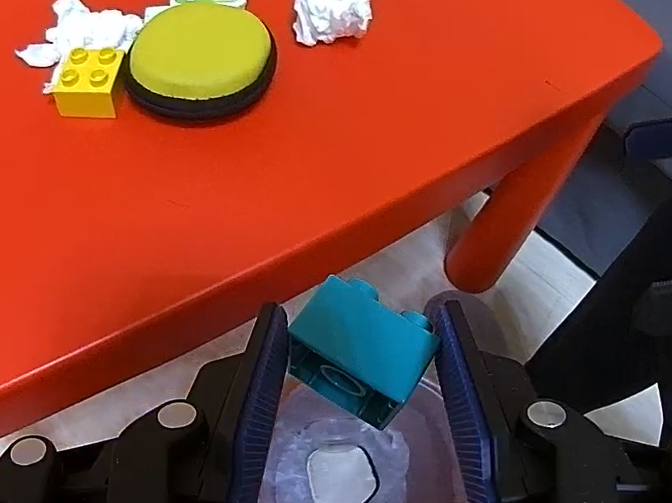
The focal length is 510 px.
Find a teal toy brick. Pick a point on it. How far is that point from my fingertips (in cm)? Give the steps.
Where the fingertips would meet: pixel (361, 327), depth: about 13.1 cm
Teal toy brick: pixel (360, 350), depth: about 11.0 cm
Forward = object depth - fingertip depth = 11.0 - 13.1 = -2.1 cm
Right of the fingertips: about 0.0 cm
Down from the fingertips: about 0.0 cm
Distance = sqrt(forward^2 + right^2 + down^2) = sqrt((-2.1)^2 + 0.0^2 + 0.0^2) = 2.1 cm
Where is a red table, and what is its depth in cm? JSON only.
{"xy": [25, 213], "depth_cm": 18.8}
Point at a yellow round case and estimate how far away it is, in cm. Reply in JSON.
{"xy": [201, 63], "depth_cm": 22.4}
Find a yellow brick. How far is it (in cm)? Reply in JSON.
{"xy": [89, 82], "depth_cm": 21.5}
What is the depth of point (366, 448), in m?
0.543
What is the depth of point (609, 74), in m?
0.340
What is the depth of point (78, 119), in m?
0.224
